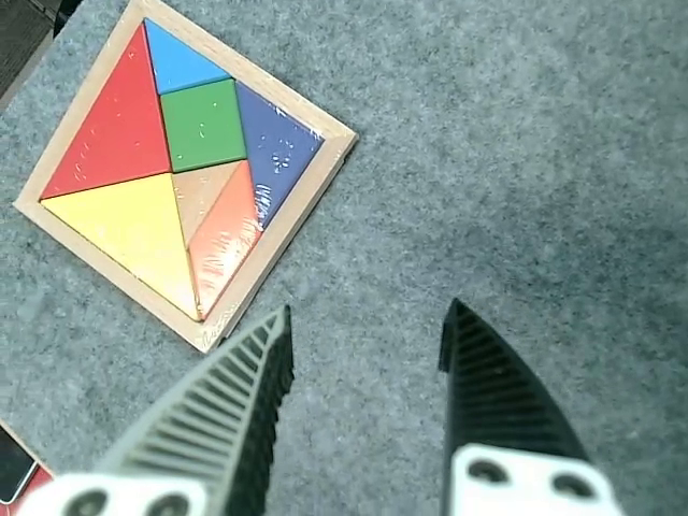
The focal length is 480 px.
Is distance camera to the wood-framed square @ 335,138 smaller than 50 cm? (yes/no)
yes
Say whether the point at 506,242 is located less than 13 cm from the camera that shot this. (yes/no)
no
Determine whether the point at 51,417 is located at a distance greater than 10 cm from the camera. (yes/no)
yes
Estimate the distance that separates the wood-framed square @ 335,138 and the point at 278,301. Use a full sentence.
A straight line from the wood-framed square @ 335,138 to the point at 278,301 would be 8 cm long.
